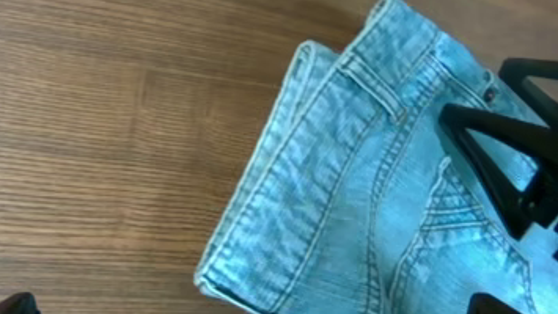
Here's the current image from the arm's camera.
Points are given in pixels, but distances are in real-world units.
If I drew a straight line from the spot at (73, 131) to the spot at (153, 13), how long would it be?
7.5 cm
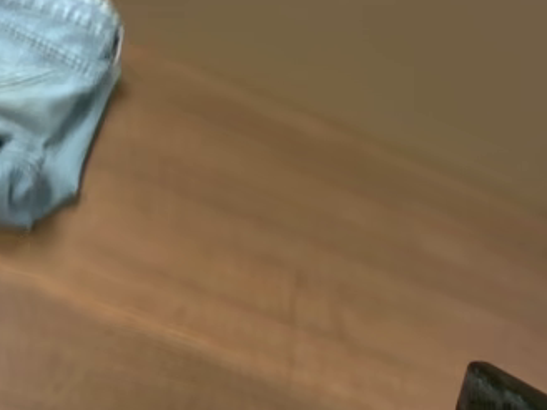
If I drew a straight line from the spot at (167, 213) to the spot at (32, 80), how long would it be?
13.6 cm
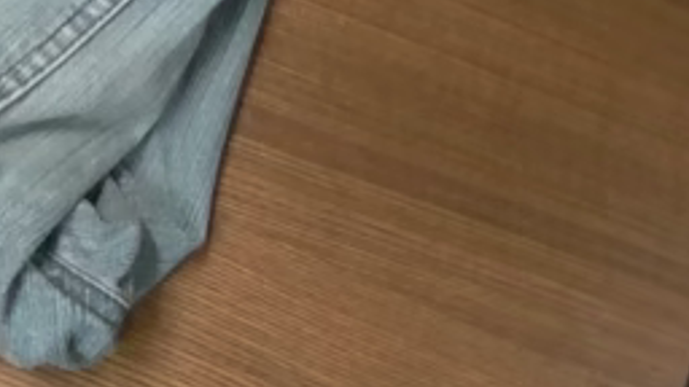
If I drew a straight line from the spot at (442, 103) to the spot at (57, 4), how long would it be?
16.6 cm
